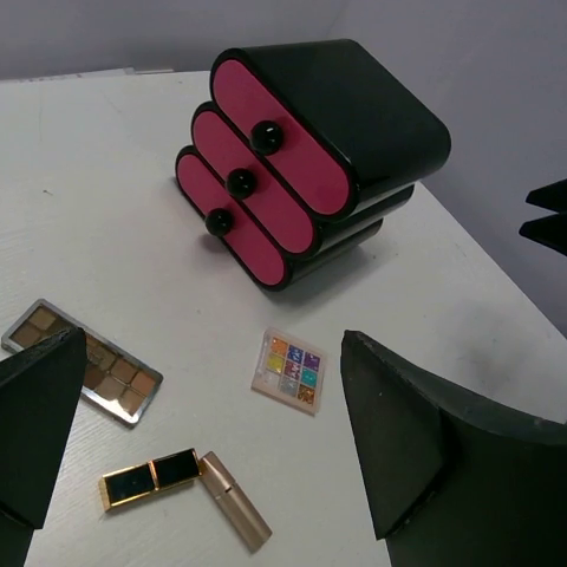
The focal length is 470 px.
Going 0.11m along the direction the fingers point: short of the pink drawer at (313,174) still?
yes
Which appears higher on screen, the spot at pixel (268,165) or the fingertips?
the spot at pixel (268,165)
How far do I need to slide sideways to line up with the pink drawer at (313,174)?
0.079m to the right
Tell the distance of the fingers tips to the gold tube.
0.263m
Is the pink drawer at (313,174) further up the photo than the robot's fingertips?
yes
